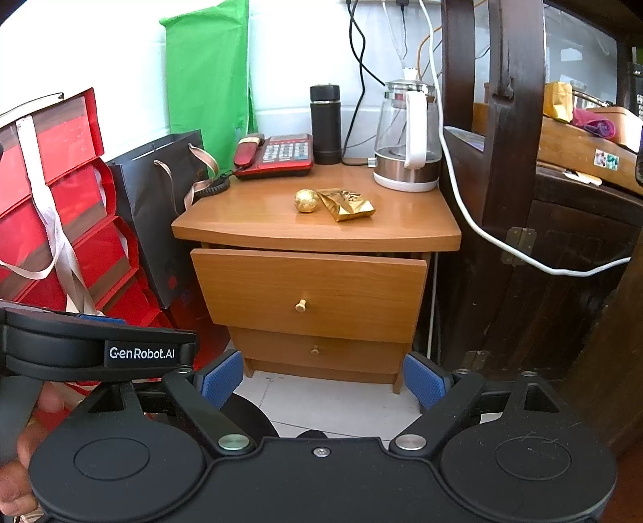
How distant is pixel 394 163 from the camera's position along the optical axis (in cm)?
50.7

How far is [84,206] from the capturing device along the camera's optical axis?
0.34 metres

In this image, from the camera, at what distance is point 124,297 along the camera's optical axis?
1.468 feet

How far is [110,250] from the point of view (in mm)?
396

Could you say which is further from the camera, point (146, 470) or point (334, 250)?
point (334, 250)

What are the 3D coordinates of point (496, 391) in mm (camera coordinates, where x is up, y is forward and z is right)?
(-34, 78, 53)

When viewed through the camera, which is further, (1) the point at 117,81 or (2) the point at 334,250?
(1) the point at 117,81

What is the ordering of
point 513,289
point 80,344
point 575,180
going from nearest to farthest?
point 80,344 → point 575,180 → point 513,289

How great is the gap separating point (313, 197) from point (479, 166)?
25.1 cm

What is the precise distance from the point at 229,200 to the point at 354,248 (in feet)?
0.89

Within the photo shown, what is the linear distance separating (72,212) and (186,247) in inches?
10.59

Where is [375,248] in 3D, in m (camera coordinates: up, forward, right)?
(0.046, 0.417, 0.069)

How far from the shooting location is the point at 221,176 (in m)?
0.56

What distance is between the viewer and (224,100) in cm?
64.0

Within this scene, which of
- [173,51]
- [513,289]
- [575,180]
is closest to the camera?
[575,180]

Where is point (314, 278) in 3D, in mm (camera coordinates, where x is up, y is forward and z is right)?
(5, 444, -17)

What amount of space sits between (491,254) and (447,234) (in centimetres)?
7.2

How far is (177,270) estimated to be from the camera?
1.813ft

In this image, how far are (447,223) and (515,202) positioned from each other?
118 mm

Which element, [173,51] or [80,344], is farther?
[173,51]

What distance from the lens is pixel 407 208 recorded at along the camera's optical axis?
0.47 m

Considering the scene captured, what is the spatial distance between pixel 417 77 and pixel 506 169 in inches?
11.00

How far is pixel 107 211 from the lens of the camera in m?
0.40
